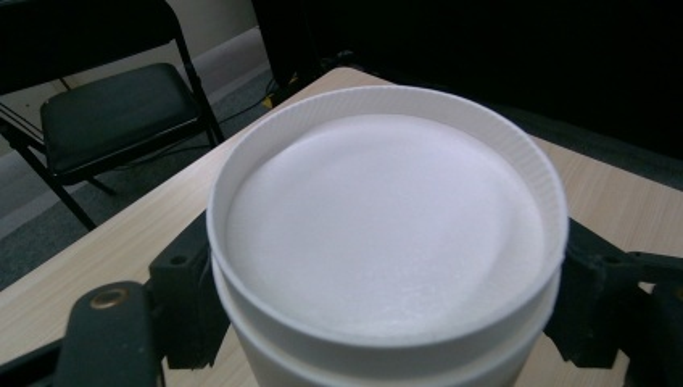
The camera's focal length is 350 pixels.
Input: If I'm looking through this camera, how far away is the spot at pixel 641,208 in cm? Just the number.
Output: 35.4
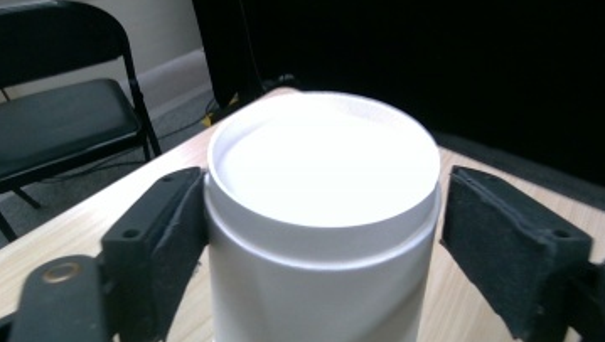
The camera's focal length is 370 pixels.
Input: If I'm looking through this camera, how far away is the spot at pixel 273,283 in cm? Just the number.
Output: 8.0
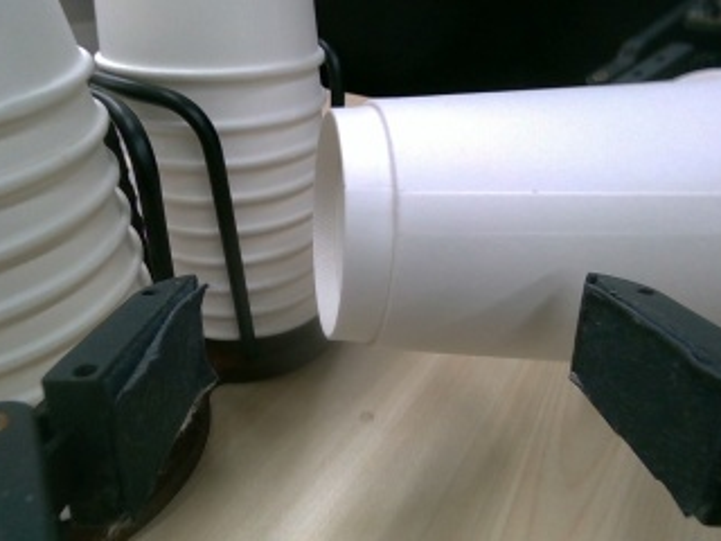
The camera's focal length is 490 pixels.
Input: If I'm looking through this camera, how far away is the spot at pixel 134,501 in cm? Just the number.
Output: 7.0
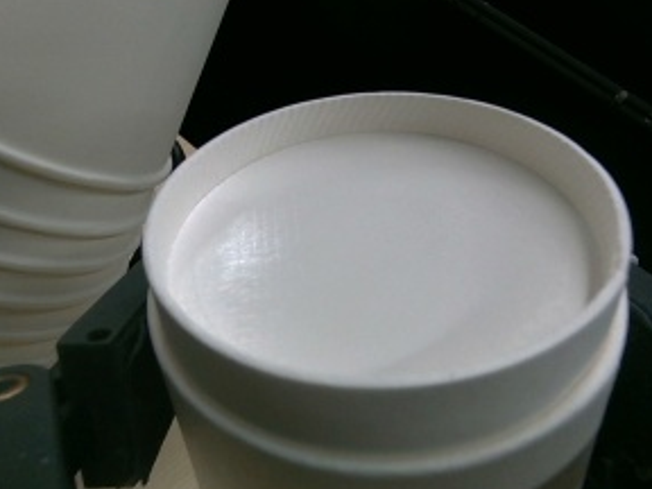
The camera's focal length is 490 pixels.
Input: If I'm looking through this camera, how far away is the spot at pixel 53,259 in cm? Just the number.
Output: 14.5
